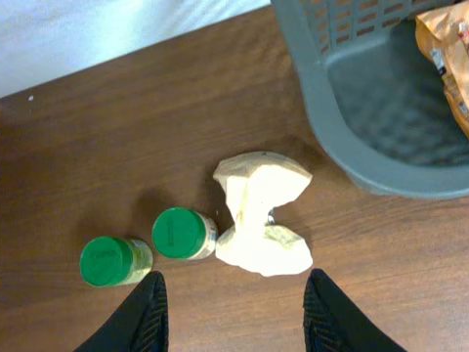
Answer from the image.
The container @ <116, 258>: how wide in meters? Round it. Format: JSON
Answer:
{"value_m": 0.06}
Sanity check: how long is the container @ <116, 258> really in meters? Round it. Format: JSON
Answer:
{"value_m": 0.10}
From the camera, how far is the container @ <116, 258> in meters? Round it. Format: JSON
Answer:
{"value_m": 0.41}
